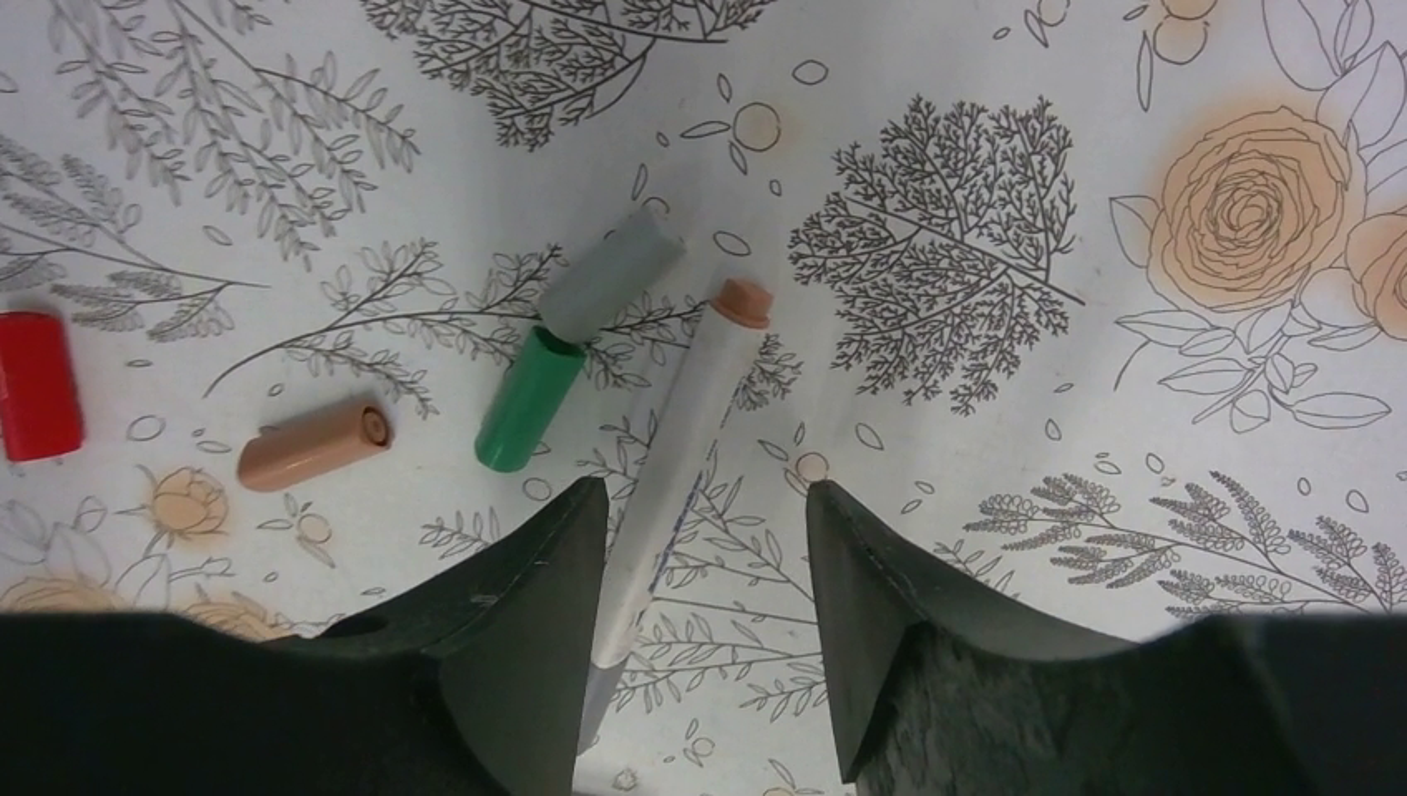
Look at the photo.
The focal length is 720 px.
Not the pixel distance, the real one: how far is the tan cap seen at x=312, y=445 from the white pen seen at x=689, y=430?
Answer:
Roughly 3.1 inches
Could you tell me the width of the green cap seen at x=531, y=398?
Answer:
Roughly 0.5 inches
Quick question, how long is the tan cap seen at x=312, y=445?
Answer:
Roughly 1.3 inches
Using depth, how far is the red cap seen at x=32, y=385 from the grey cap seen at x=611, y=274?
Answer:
Roughly 5.0 inches
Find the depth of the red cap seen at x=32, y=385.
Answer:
Roughly 5.9 inches
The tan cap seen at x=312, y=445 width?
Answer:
Roughly 0.5 inches
